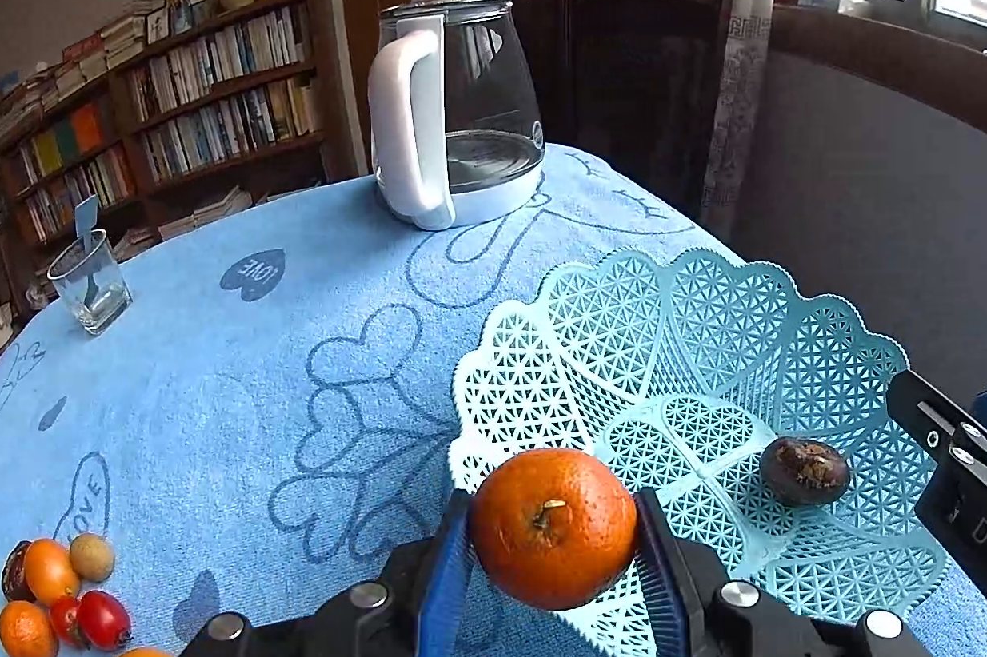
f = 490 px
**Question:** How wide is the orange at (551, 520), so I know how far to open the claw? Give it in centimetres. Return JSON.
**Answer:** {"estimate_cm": 3.7}

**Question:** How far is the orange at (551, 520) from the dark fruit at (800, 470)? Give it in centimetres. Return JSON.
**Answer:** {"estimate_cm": 13.3}

